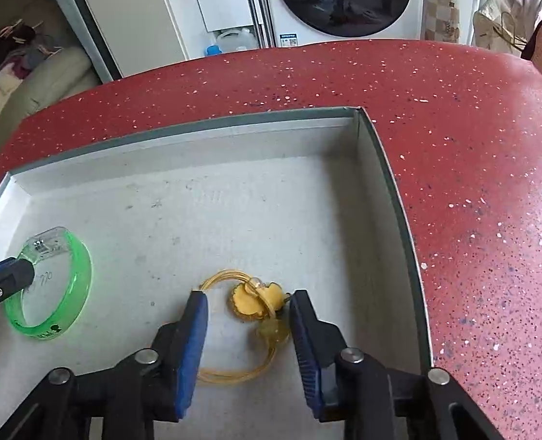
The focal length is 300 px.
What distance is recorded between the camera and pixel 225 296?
13.7 cm

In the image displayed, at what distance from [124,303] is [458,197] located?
20.2 cm

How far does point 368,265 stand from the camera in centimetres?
13.7

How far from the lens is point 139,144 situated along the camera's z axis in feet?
0.57

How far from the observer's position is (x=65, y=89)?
0.70 m

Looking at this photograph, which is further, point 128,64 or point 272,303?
point 128,64

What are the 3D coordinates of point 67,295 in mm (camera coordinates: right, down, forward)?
(-111, 42, 132)

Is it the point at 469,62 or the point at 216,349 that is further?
the point at 469,62

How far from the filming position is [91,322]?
135 millimetres

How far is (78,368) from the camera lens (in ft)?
0.40

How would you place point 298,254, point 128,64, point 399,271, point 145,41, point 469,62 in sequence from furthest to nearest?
point 128,64 > point 145,41 > point 469,62 > point 298,254 > point 399,271

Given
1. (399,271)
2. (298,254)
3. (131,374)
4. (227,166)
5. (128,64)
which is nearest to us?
(131,374)

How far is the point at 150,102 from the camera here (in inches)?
10.25

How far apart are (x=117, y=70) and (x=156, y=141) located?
0.95 metres

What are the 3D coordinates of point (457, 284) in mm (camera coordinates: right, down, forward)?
(96, 32, 128)

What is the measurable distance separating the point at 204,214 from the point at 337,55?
21.5cm

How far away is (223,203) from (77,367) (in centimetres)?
12.7

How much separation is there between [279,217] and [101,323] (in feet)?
0.37

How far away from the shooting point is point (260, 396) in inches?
4.33

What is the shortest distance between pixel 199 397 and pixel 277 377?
0.117ft

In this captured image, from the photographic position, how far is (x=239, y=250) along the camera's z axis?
15.1 centimetres

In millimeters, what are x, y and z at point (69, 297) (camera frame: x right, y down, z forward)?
(-110, 43, 132)

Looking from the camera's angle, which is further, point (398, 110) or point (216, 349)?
point (398, 110)
